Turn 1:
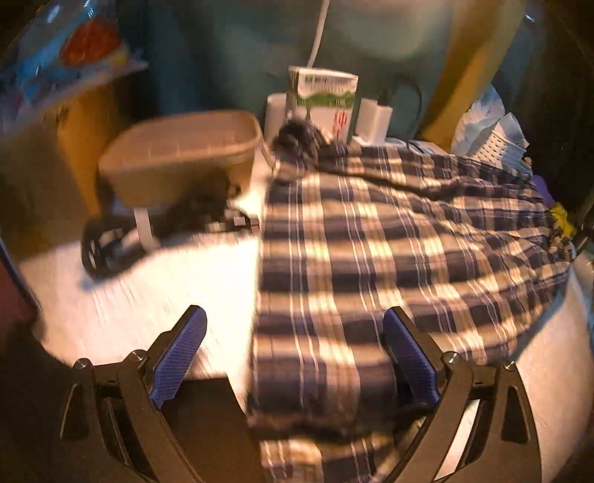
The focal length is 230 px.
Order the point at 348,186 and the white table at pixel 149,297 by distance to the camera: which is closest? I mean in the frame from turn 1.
white table at pixel 149,297
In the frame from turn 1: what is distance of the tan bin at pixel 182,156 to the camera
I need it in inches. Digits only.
5.8
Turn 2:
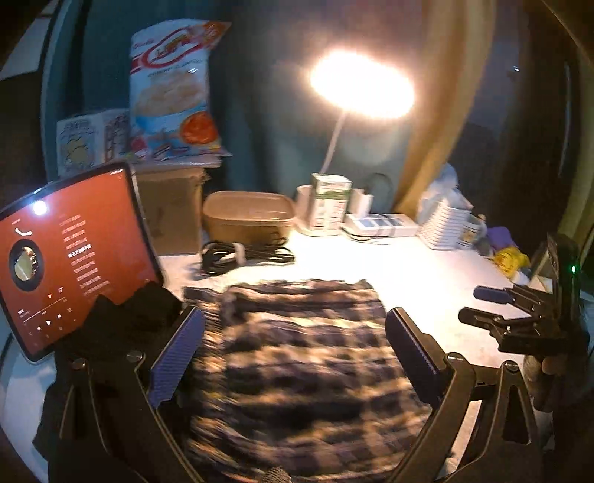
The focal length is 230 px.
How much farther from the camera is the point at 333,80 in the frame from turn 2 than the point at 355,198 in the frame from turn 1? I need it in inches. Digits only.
2.3
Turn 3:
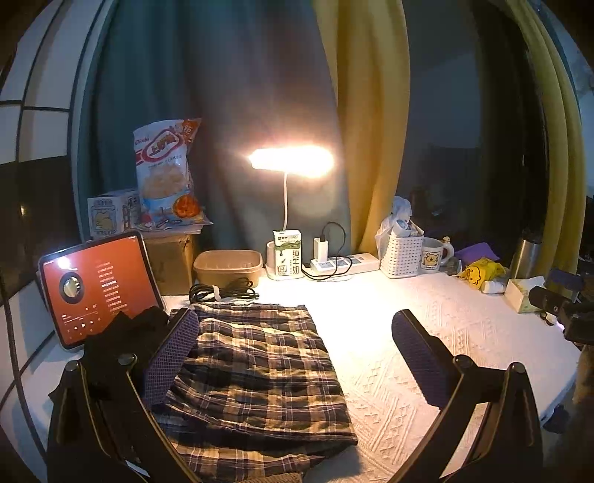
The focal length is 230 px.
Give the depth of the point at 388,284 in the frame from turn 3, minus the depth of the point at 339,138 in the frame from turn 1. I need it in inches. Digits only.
12.2
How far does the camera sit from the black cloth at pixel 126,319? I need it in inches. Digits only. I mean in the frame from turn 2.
7.4
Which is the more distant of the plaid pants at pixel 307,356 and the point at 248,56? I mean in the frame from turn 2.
point at 248,56
